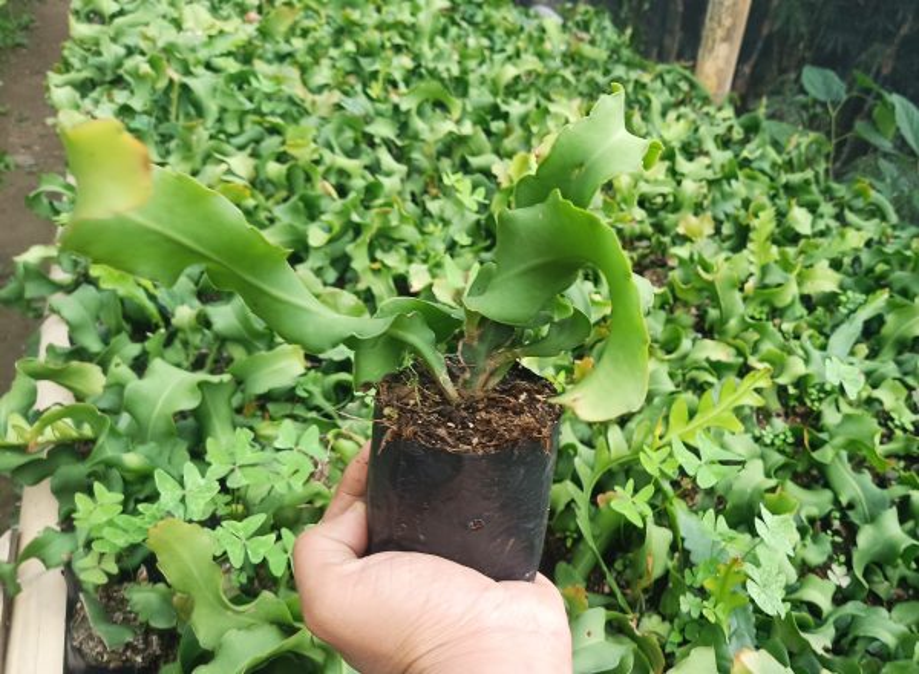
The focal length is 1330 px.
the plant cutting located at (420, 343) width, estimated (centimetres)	23.1
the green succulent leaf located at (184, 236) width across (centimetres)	3.7
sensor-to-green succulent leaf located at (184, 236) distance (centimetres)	47.9
